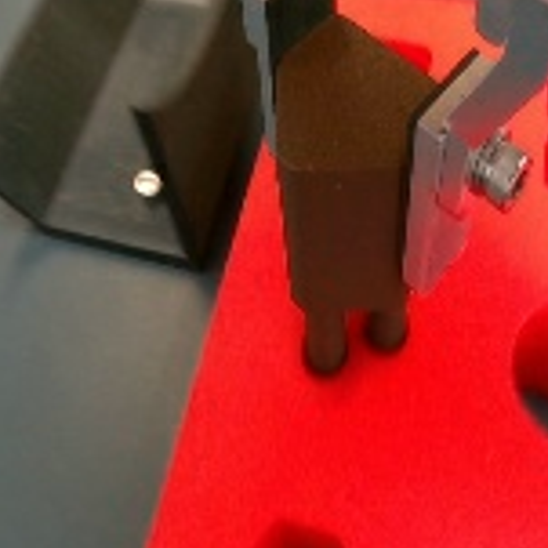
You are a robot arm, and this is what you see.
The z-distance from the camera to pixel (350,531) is 15 centimeters.
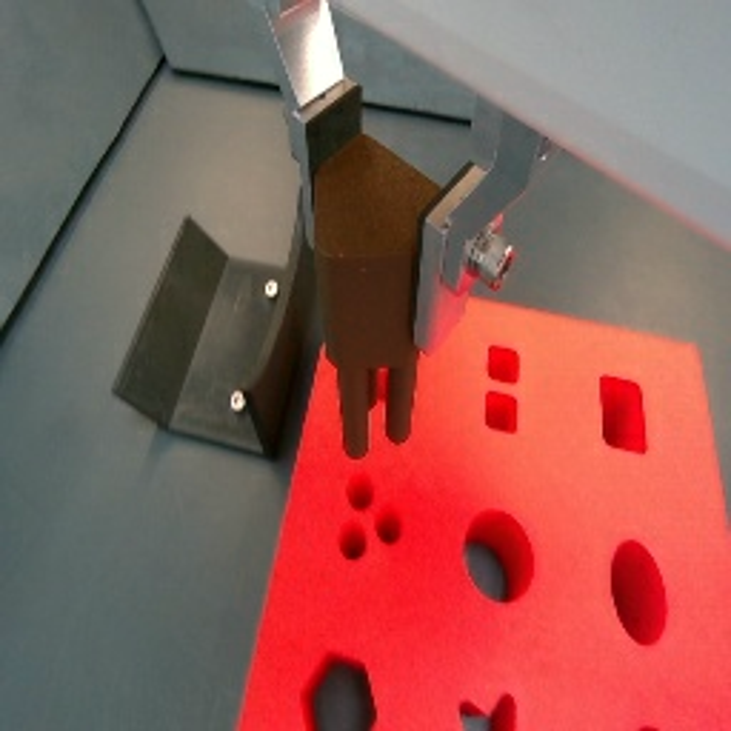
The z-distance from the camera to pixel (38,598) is 27 centimeters.
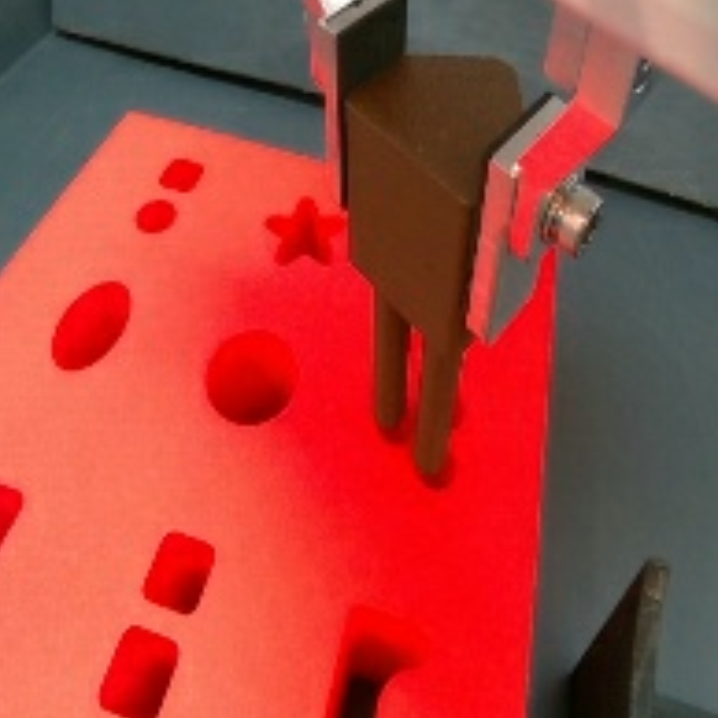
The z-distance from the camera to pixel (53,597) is 18 centimeters.
